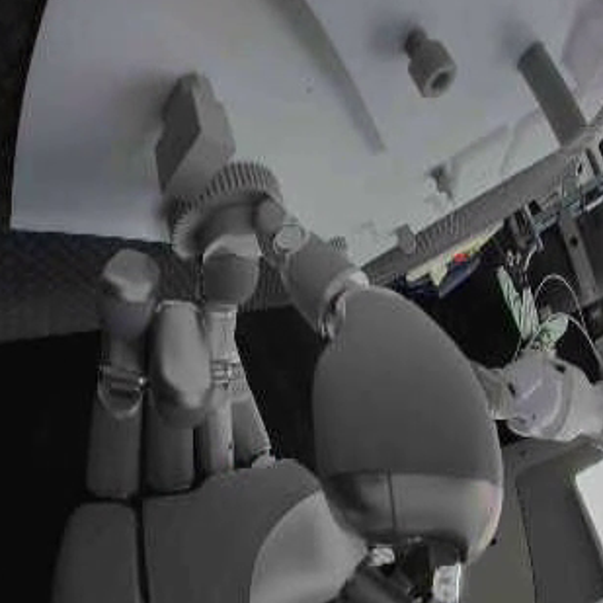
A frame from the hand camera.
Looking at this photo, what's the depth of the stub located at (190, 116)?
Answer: 55 mm
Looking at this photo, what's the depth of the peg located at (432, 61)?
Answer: 57 mm
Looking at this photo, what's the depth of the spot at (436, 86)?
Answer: 64 mm
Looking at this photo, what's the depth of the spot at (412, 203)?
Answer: 235 mm
